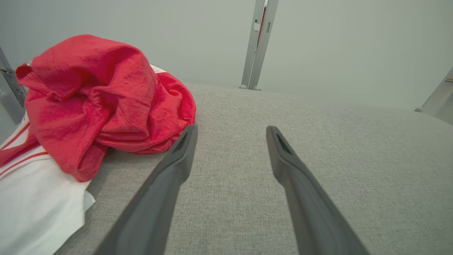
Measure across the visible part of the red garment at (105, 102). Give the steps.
Actual span ~ 13.5 cm
Opposite edges: (80, 35), (124, 151)
Apparent span = sqrt((124 - 80)**2 + (151 - 35)**2) = 124 px
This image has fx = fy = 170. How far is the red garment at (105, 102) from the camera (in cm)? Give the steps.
Distance from the camera = focal length * actual span / apparent span = 170 * 13.5 / 124 = 18.5 cm
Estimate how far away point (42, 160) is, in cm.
16.4
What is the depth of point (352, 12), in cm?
61.9
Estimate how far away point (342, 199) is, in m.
0.209
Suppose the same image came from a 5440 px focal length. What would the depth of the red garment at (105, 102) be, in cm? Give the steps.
Distance from the camera = focal length * actual span / apparent span = 5440 * 13.5 / 124 = 592.3 cm
